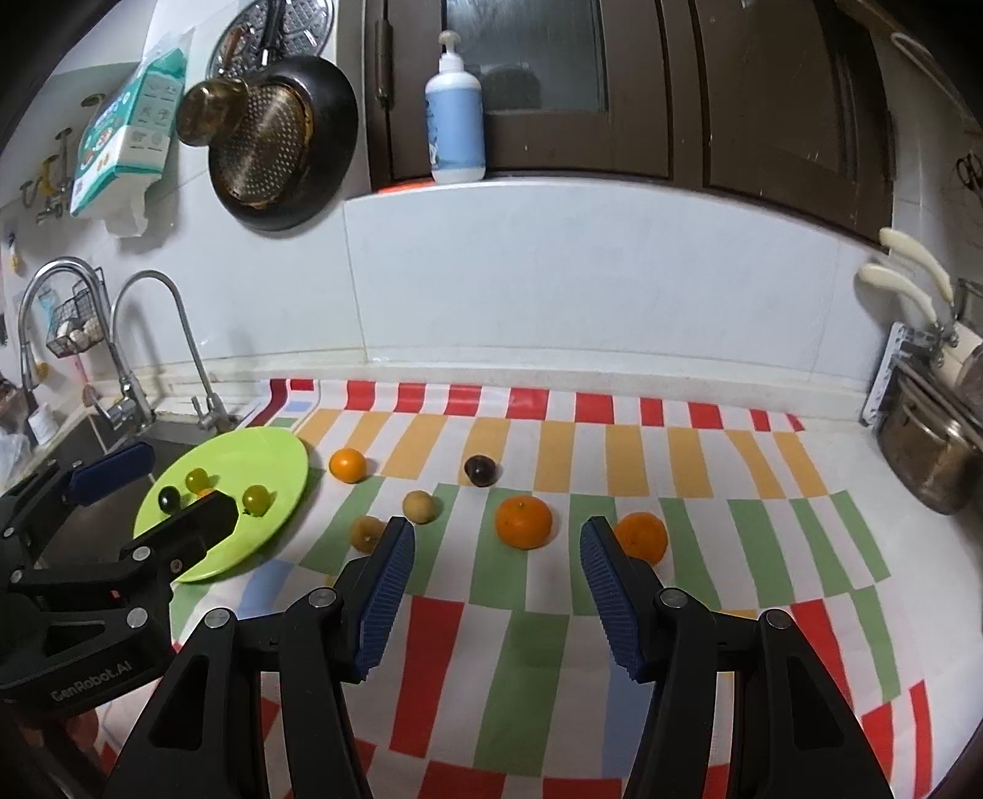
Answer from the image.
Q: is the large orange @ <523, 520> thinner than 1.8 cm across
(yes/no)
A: No.
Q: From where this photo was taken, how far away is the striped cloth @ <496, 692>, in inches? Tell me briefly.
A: In camera coordinates, the striped cloth @ <496, 692> has a depth of 7.1 in.
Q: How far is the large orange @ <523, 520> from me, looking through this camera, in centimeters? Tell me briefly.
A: Looking through the camera, the large orange @ <523, 520> is about 25.9 cm away.
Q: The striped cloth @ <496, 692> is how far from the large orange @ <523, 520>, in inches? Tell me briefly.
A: The large orange @ <523, 520> and the striped cloth @ <496, 692> sit about 4.7 in from each other.
